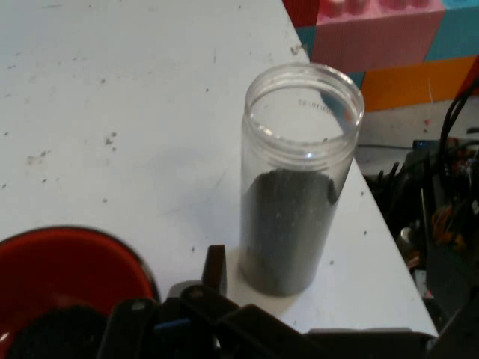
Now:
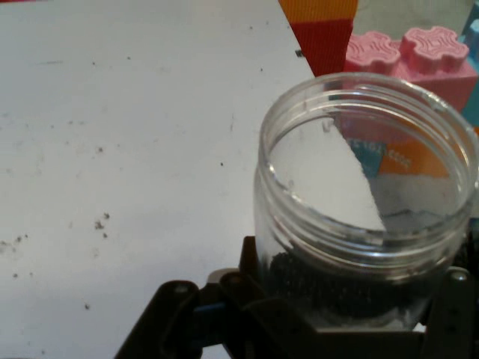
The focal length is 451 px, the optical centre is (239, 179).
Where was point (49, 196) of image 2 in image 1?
[64, 119]
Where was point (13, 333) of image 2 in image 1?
[49, 221]
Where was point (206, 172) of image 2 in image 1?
[194, 97]
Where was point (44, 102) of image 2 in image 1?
[49, 41]
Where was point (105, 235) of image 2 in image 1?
[114, 149]
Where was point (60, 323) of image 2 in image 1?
[86, 213]
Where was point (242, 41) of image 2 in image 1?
out of view
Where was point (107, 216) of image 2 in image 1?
[114, 134]
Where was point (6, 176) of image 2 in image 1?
[25, 104]
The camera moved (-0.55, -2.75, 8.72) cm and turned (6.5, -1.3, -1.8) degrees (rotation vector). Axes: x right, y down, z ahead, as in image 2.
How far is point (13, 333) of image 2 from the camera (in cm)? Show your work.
Same point in image 1: (49, 221)
Lens distortion: small
Corrected for the turn = (49, 221) rotated by (-6.5, 1.3, 1.8) degrees = (56, 267)
Disparity in y = 267 - 333 = -66 px
Pixels from centre = 267 - 179 = 88 px
Depth = (focal length * move down - pixels from centre * move ahead) / disparity = (451 * (-2.75) - 88 * 8.72) / (-66) = (-1240.25 - 767.36) / (-66) = -2007.61 / (-66) = 30.4 cm
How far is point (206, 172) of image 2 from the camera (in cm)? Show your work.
Same point in image 1: (194, 97)
Lens distortion: small
Corrected for the turn = (194, 97) rotated by (-6.5, 1.3, 1.8) degrees = (207, 148)
Disparity in y = 148 - 172 = -24 px
Pixels from centre = 148 - 179 = -31 px
Depth = (focal length * move down - pixels from centre * move ahead) / disparity = (451 * (-2.75) - (-31) * 8.72) / (-24) = (-1240.25 - (-270.32)) / (-24) = -969.93 / (-24) = 40.4 cm
